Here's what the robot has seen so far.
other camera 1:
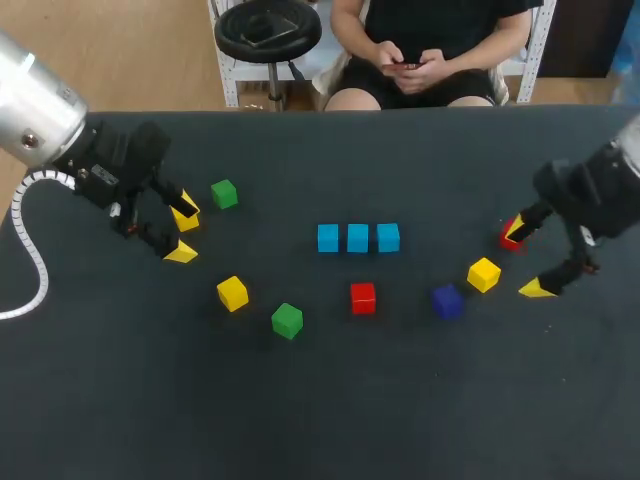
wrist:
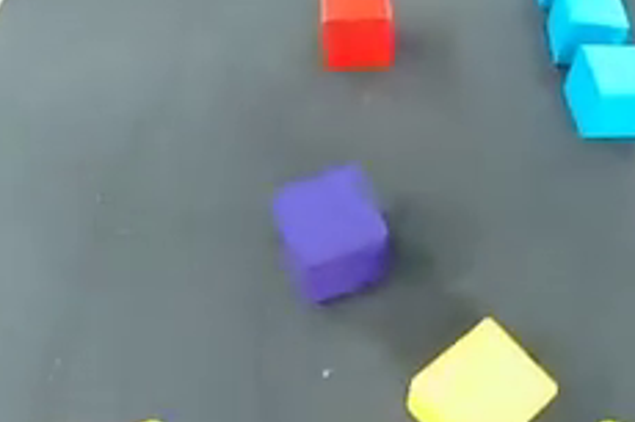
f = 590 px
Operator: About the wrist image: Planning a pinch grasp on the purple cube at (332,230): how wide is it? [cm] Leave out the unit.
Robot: 3.3
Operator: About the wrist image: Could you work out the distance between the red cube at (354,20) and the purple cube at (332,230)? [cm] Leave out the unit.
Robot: 10.4
